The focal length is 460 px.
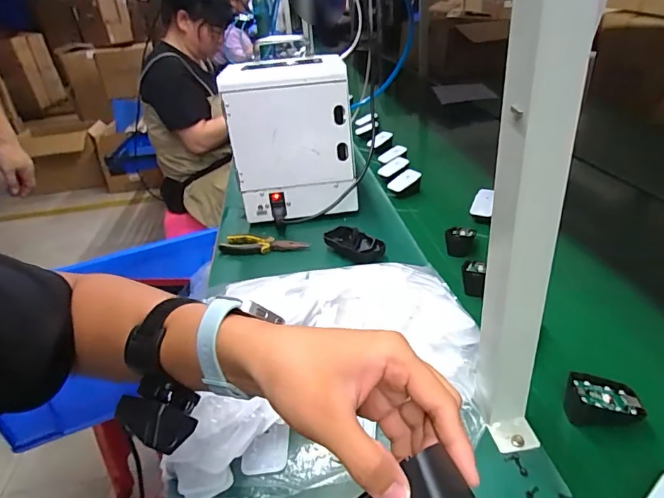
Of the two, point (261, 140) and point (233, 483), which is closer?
point (233, 483)

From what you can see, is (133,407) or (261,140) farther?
(261,140)

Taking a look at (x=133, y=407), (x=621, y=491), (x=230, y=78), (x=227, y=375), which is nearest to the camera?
(x=227, y=375)

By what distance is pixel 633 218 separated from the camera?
0.843m

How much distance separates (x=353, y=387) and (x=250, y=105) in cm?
63.4

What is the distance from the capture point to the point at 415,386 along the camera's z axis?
26.1 centimetres

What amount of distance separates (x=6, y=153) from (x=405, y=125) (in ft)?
4.156

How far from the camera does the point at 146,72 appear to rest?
1.396m

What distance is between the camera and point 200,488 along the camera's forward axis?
0.407 m

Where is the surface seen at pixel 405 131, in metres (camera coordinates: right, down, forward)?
(0.287, -0.458, 1.763)

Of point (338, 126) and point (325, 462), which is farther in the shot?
point (338, 126)

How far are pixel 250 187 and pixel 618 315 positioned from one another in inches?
24.12

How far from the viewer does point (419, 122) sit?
175.3 centimetres

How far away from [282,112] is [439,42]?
1640 mm

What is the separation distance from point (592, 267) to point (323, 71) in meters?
0.528

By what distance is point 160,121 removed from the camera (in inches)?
56.68

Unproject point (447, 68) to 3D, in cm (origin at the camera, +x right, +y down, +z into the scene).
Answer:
(56.9, -88.8, 222.8)

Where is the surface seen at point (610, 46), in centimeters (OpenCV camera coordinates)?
(116.4, -84.8, 186.2)

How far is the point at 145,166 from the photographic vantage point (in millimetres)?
2102

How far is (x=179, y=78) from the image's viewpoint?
1.410m

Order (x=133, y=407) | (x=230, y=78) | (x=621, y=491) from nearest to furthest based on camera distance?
(x=133, y=407) → (x=621, y=491) → (x=230, y=78)

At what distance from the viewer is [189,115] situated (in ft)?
4.751

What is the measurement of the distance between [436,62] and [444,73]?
2.65 inches
